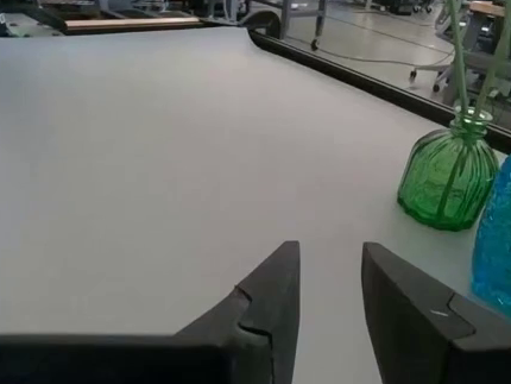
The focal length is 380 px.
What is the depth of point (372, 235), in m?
0.264
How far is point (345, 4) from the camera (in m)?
4.987
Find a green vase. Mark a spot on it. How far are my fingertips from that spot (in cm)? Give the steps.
Where the fingertips would meet: pixel (334, 253), depth ~ 10.9 cm
Green vase: pixel (453, 167), depth ~ 26.4 cm
Ahead = object depth - fingertip depth = 26.4 - 10.9 = 15.5 cm
Right of the fingertips ~ 9.7 cm
Down from the fingertips ~ -3.3 cm
Total distance = sqrt(ahead**2 + right**2 + down**2) = sqrt(15.5**2 + 9.7**2 + (-3.3)**2) = 18.6 cm
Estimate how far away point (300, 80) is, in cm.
51.8
